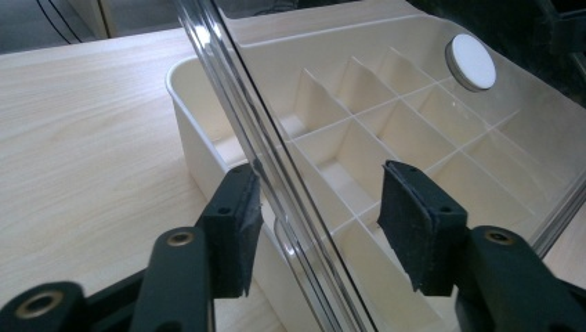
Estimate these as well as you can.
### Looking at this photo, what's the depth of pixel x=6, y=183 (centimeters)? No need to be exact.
~19 centimeters

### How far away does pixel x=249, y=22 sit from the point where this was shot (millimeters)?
~376 millimeters

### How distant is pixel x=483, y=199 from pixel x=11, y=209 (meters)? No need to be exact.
~0.32 meters

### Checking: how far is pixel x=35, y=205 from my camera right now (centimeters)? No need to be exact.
~18 centimeters

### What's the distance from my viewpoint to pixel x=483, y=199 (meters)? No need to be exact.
~0.22 meters

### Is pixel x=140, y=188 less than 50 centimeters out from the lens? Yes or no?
yes

